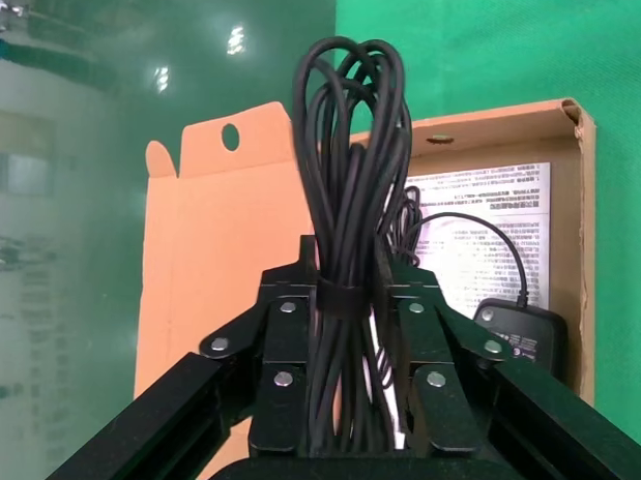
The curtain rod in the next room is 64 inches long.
Identify whichever of the point at <455, 230> and the box near <585, 247> lies farther from the camera.
the point at <455, 230>

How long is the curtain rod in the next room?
The curtain rod is 64 inches long.

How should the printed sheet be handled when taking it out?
Lift it gently by an edge so that it doesn't crease or tear.

depth check: the white sheet near <464, 252> vs the spot near <521, 335>, which is farther
the white sheet

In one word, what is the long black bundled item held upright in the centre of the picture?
Cable

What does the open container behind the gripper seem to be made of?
It seems to be made of brown cardboard.

What is the direct line distance between the white sheet near <464, 252> and the spot near <521, 335>, in cm?
6.5 cm

